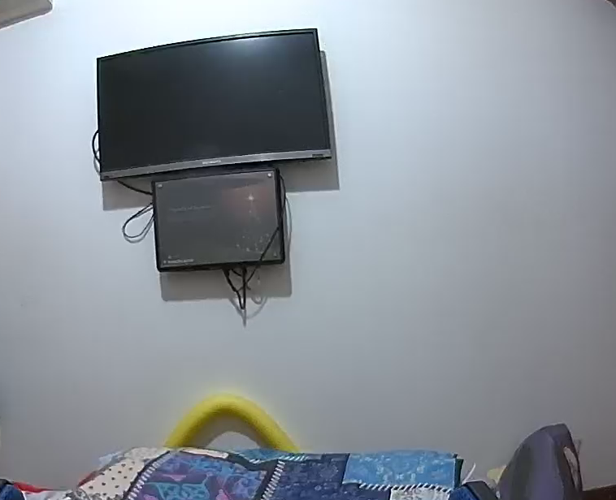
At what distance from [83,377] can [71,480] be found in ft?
1.33

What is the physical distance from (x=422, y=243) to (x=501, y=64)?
72.0cm

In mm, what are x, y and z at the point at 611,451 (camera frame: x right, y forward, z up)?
(1209, 1574, -693)

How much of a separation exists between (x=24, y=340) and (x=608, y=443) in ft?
7.22

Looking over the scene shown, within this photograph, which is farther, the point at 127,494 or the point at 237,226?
the point at 237,226

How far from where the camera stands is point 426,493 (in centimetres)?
69.7

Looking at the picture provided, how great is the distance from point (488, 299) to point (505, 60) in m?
0.84

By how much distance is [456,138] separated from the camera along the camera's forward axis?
1585 mm

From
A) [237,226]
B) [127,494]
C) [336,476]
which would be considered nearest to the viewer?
[127,494]

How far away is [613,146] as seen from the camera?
1.59m

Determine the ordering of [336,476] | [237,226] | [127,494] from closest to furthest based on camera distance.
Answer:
1. [127,494]
2. [336,476]
3. [237,226]

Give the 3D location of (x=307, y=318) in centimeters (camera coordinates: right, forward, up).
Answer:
(-0.1, 156.2, -21.3)

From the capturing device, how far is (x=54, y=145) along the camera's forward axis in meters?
1.57

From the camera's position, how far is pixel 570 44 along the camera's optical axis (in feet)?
5.27

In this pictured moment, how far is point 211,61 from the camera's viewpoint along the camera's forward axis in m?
1.51

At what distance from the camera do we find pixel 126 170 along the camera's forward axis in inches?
58.97

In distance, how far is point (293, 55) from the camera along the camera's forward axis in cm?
152.1

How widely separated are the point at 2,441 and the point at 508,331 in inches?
73.42

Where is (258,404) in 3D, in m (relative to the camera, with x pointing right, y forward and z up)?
(-0.156, 1.549, -0.493)

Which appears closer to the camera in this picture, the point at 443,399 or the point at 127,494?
the point at 127,494

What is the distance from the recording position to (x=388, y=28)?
159.6 cm

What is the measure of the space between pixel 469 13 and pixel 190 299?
1404 millimetres

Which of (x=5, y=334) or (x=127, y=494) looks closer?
(x=127, y=494)
